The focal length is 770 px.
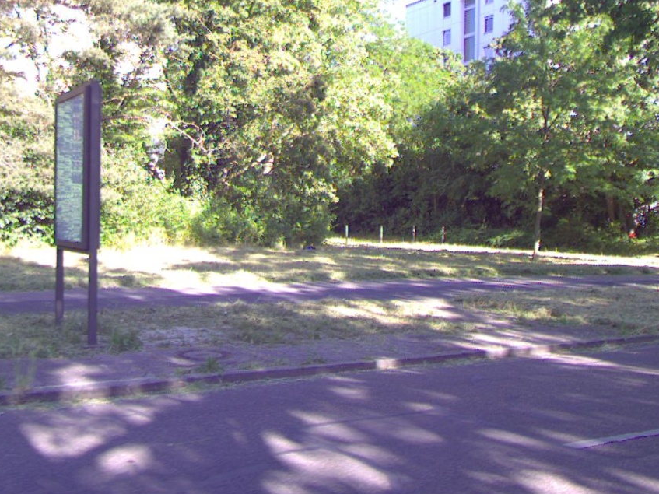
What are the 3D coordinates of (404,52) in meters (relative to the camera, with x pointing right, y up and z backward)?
(4.66, 12.04, -49.98)

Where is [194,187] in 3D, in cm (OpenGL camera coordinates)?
(-538, 225, -3019)

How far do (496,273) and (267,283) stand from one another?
6.71 meters

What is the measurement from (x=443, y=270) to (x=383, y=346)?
10.2m

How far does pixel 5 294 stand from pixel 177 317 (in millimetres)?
3549

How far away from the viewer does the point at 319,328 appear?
413 inches

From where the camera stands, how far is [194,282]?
1487cm

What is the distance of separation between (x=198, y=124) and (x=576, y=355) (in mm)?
22060

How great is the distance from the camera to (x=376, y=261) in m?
19.7

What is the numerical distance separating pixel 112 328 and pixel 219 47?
21.7 m

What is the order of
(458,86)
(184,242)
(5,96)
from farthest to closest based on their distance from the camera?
(458,86), (184,242), (5,96)

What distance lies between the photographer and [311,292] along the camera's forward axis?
46.8 ft

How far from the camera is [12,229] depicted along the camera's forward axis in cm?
1947

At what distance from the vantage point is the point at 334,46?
38.7 metres

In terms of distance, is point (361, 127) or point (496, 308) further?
point (361, 127)

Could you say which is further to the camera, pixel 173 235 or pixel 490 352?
pixel 173 235

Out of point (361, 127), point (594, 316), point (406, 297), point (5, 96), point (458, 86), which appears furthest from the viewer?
point (458, 86)

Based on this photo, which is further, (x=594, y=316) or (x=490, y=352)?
(x=594, y=316)

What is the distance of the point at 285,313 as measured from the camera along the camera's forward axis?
11390 millimetres

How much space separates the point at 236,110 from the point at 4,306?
1883 cm

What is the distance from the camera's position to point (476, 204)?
43.7 metres

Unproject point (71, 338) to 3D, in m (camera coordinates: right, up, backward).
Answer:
(-3.10, -1.07, -8.96)

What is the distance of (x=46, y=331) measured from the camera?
9091 mm
